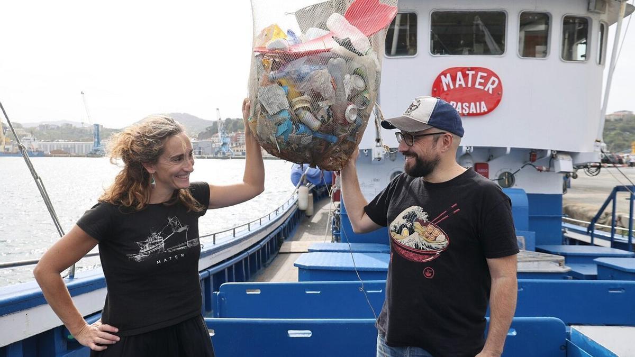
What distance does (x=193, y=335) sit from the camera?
2.10 m

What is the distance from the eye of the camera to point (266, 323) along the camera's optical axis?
300cm

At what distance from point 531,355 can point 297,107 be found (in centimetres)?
240

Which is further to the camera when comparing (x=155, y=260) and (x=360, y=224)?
(x=360, y=224)

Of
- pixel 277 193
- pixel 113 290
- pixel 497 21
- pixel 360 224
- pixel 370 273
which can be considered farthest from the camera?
pixel 277 193

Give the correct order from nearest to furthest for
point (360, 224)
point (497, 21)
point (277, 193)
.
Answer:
point (360, 224), point (497, 21), point (277, 193)

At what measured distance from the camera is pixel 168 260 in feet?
6.70

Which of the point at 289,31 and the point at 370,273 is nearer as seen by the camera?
the point at 289,31

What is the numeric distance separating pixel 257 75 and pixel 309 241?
9157 millimetres

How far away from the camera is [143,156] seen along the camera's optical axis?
6.67ft

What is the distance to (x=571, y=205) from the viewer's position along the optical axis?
21641mm

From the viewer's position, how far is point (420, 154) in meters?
2.19

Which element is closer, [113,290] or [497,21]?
[113,290]

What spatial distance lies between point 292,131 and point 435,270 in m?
0.94

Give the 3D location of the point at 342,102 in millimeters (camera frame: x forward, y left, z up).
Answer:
(2080, -117, 353)

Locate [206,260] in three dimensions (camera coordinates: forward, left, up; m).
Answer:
(5.61, 1.40, -1.03)

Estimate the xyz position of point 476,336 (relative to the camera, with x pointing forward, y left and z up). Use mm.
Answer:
(2088, -745, -738)

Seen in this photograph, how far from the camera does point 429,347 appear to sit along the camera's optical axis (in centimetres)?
207

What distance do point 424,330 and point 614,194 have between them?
23.6 feet

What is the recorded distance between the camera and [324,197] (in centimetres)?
2467

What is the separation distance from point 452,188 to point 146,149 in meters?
1.43

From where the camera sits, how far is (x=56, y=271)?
1902 millimetres

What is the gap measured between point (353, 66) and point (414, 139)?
47cm
